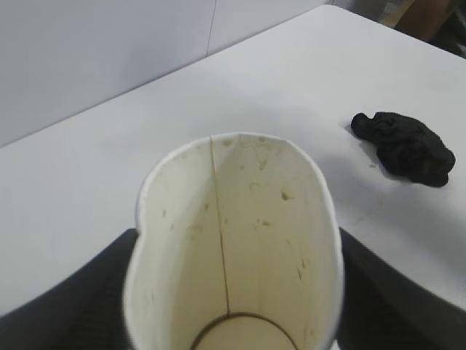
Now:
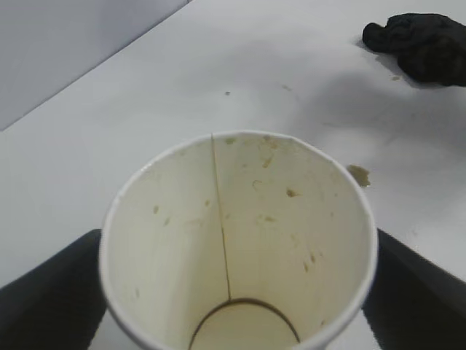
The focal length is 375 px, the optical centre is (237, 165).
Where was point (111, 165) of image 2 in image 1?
[112, 193]
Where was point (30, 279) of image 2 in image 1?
on the gripper
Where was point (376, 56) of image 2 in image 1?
[359, 142]
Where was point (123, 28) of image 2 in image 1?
[145, 69]
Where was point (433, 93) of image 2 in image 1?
[402, 186]
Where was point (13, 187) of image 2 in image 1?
[18, 195]
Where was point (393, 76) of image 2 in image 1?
[371, 163]
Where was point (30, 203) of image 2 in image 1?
[32, 214]
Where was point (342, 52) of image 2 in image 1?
[332, 132]
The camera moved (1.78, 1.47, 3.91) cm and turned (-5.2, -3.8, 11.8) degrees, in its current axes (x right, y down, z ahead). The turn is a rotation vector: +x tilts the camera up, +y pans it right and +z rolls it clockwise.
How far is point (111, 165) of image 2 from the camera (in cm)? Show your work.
In image 1: (112, 193)
Lens distortion: small
Corrected for the turn = (112, 193) rotated by (5.2, 3.8, -11.8) degrees = (144, 181)
Shift in x = 144 - 111 = 33 px
Pixels from centre = 144 - 237 = -93 px
Depth = (focal length * move right - pixels from centre * move ahead) / shift = (375 * 1.78 - (-93) * 3.91) / 33 = (667.5 - (-363.63)) / 33 = 1031.13 / 33 = 31.2 cm
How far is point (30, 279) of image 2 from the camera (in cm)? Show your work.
In image 1: it moves with the camera, so can't triangulate
Depth ≈ 8.7 cm
